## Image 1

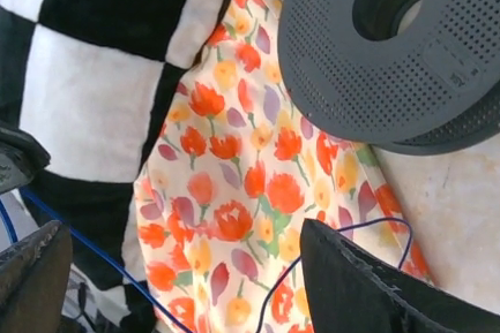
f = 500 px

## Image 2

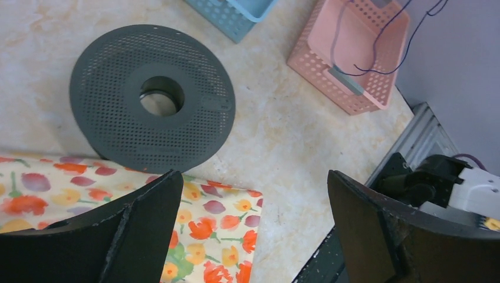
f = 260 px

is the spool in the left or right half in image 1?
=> right
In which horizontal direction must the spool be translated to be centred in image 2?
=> right
